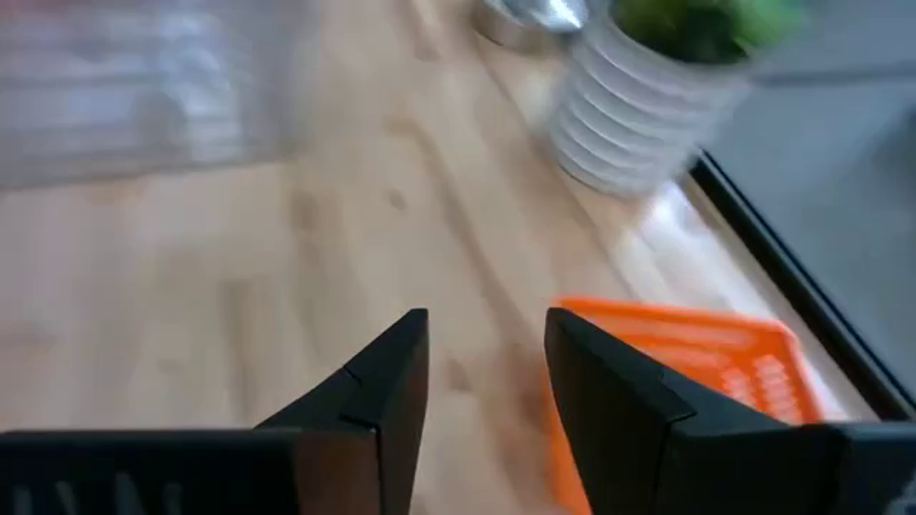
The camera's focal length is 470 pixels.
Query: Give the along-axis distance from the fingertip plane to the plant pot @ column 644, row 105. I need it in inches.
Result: around 10 inches
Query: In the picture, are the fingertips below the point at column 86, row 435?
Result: no
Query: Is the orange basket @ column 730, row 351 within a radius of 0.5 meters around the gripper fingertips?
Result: yes
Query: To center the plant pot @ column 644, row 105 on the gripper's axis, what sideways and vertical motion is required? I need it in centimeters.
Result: right: 12 centimeters / up: 4 centimeters
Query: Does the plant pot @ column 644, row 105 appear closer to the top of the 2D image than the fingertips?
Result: yes
